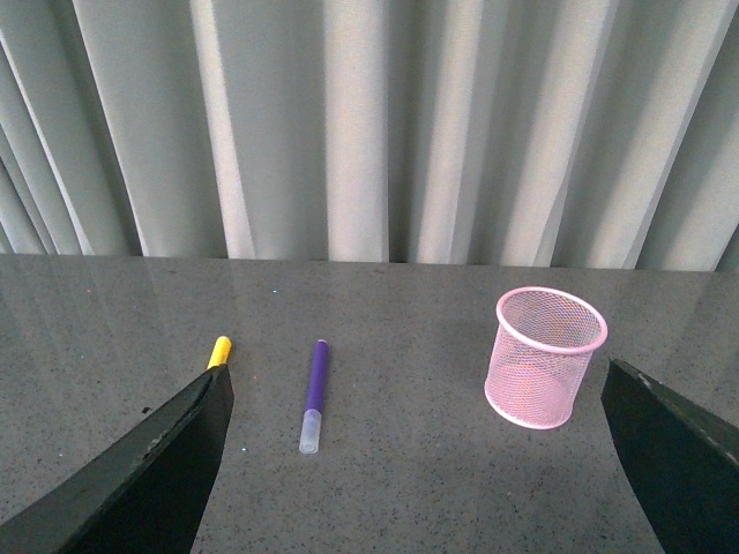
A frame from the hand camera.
Should a stitched panorama frame go on the left or right edge to reveal more space on the side of the gripper opposite the pink cup? Answer: left
From the camera's own point of view, is the pink cup toward its left or right? Answer: right
